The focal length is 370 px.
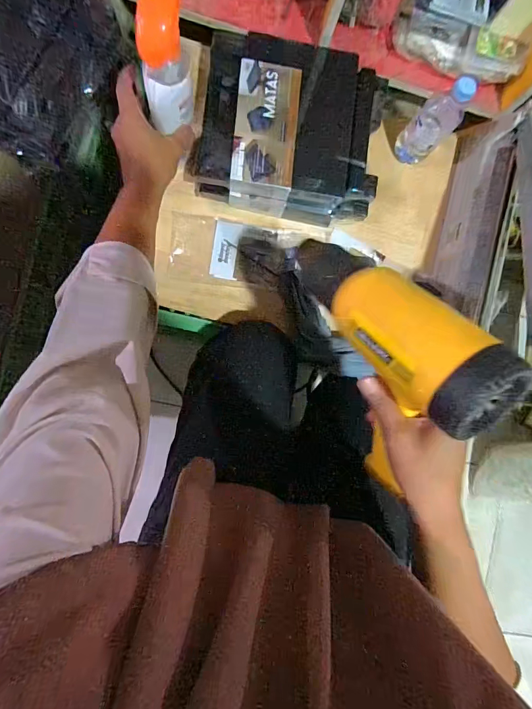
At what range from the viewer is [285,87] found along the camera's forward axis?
0.502 m

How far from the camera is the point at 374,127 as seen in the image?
1.845 ft

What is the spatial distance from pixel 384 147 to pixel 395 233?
0.134m

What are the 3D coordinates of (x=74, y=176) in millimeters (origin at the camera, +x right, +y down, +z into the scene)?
(-329, -306, 641)

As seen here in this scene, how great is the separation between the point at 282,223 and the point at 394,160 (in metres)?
0.211

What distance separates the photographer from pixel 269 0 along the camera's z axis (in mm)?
529

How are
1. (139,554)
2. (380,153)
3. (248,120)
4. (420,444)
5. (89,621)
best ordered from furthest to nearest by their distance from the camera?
(380,153) > (248,120) > (420,444) > (139,554) > (89,621)

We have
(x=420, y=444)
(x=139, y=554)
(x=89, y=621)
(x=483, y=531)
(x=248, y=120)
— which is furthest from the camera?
(x=483, y=531)

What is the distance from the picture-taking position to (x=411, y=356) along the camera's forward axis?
26.5cm

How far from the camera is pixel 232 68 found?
52.6 cm

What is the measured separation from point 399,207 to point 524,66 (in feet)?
0.798

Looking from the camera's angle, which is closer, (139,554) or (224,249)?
(139,554)

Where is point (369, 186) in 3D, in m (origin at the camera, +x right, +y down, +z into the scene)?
(0.145, -0.237, 0.525)

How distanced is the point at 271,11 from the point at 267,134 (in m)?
0.201

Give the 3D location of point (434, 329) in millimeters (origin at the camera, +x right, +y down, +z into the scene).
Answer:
(125, -18, 275)

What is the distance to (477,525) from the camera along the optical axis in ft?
3.308

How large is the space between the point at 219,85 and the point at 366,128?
21.5 centimetres

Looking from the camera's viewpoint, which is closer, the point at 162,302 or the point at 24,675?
the point at 24,675

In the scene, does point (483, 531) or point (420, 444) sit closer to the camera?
point (420, 444)

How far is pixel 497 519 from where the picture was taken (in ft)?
3.217

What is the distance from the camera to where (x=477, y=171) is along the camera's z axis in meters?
0.557

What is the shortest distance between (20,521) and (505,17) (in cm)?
75.7

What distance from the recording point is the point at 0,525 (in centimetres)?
17.7
